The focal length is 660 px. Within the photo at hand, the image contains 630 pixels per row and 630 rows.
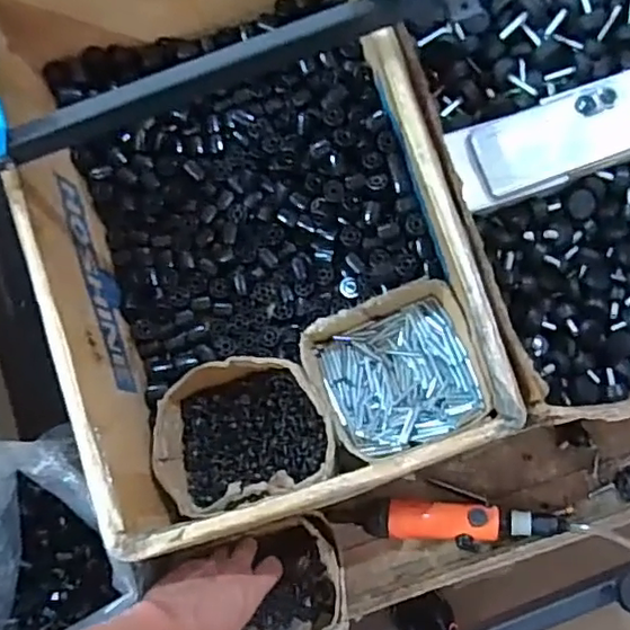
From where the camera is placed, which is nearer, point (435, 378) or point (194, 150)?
point (435, 378)

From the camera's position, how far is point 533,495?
0.706 metres

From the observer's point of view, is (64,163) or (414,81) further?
(64,163)

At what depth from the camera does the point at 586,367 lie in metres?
0.621

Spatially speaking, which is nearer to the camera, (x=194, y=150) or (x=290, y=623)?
(x=290, y=623)

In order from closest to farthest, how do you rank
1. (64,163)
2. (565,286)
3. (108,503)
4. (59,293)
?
1. (108,503)
2. (59,293)
3. (565,286)
4. (64,163)

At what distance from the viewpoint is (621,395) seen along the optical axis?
603 millimetres

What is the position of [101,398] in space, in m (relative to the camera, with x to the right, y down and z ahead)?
(-0.176, 0.073, 0.582)

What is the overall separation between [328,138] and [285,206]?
3.24 inches

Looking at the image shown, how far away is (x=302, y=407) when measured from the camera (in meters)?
0.661

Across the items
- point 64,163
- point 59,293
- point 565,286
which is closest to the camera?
point 59,293

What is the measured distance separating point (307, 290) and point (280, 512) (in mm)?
265

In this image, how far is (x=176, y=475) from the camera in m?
0.632

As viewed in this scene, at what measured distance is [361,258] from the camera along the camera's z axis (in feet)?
2.245

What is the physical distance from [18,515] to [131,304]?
23.0 cm

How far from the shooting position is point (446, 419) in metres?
0.623

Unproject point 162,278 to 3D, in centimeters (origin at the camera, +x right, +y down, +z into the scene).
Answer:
(-15.5, -3.5, 72.7)

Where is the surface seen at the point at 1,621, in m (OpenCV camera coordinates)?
(-0.261, 0.261, 0.577)

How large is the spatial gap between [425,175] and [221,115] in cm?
29.4

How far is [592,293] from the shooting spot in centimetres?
64.2

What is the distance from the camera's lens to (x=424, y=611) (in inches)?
47.61

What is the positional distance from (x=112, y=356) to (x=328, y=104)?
1.088ft

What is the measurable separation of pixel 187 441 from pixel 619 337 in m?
0.443
